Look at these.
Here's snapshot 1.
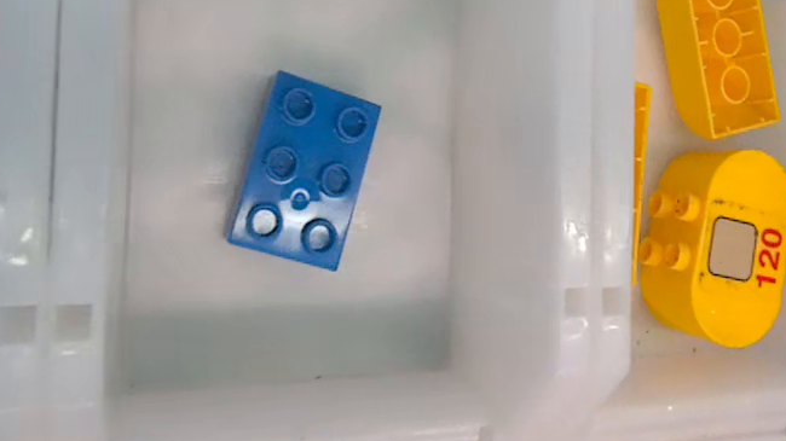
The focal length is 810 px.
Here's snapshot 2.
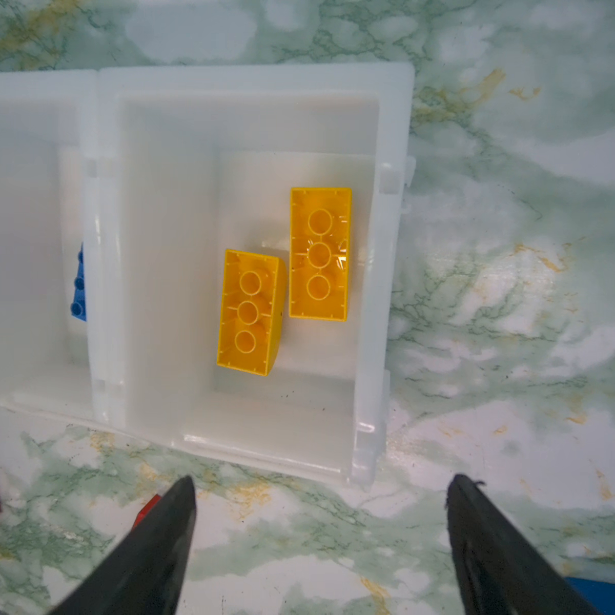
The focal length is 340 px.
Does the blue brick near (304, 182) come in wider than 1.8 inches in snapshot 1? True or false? false
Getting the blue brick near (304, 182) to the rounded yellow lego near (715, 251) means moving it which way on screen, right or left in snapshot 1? right
